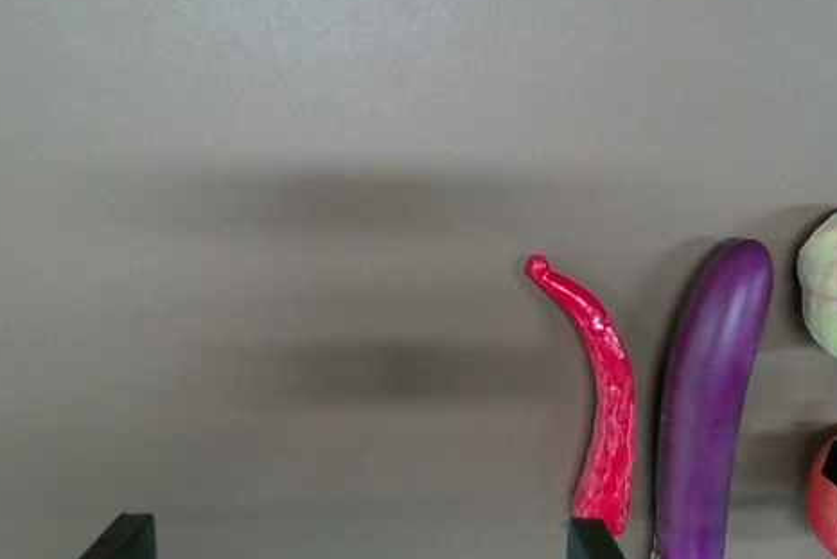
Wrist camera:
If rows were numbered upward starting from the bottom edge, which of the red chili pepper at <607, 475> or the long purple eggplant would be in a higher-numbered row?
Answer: the long purple eggplant
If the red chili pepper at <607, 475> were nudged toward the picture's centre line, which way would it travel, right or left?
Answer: left
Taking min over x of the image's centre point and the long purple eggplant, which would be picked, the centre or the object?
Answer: the centre
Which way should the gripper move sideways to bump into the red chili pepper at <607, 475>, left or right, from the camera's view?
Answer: right
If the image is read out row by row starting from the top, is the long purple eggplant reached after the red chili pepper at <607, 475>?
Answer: no
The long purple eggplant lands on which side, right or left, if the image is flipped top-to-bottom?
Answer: right
